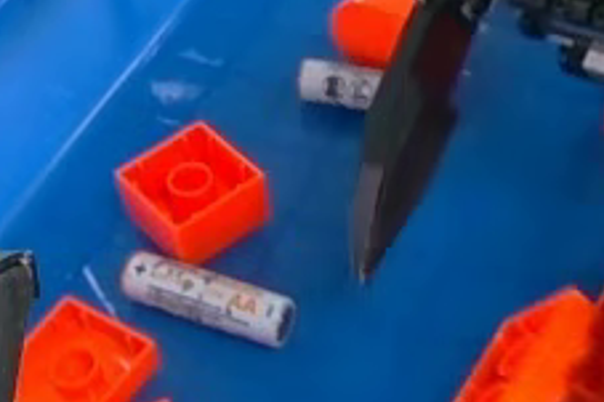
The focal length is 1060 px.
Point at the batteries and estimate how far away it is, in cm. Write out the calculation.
Position in the image: (208, 299)
Endpoints: (122, 270), (289, 326)
Size in the image = √((289 − 122)² + (326 − 270)²) = 176 px
Real size ≈ 4.7 cm
Distance = focal length × real size ÷ size in the image = 1060 × 4.7 ÷ 176 = 28.3 cm
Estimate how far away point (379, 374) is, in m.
0.258
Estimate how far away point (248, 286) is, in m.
0.268
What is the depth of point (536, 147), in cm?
30.3
